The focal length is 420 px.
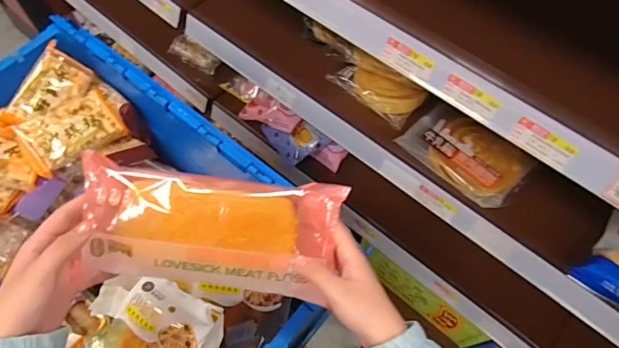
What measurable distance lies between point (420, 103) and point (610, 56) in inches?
11.12

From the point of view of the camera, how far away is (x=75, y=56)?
2.142ft

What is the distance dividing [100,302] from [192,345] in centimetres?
15.6

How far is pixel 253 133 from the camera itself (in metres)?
1.034

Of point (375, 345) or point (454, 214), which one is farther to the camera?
point (454, 214)

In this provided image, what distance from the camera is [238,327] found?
0.566 m

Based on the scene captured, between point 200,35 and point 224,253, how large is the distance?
1.898 ft

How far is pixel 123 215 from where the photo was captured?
1.198 feet

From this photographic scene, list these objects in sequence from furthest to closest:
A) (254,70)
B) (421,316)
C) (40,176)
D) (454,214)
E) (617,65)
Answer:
1. (421,316)
2. (254,70)
3. (454,214)
4. (40,176)
5. (617,65)

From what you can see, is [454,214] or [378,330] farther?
[454,214]

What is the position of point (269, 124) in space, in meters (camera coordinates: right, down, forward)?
(-0.091, -0.115, 0.973)

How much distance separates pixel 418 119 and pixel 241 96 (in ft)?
1.714

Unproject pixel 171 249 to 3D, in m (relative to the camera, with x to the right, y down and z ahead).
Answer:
(-0.119, 0.066, 0.365)

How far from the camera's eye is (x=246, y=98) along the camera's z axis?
1.058m

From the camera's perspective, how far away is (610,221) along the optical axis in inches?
23.79

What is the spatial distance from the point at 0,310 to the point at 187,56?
0.903m

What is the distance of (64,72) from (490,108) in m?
0.591

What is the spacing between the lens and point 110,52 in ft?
2.025

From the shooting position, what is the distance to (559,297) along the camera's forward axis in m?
0.609

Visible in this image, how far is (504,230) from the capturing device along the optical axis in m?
0.613

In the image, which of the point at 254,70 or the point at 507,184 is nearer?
the point at 507,184

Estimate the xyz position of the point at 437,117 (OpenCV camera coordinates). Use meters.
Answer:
(0.206, -0.092, 0.682)

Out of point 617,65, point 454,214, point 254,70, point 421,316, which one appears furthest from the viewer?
point 421,316
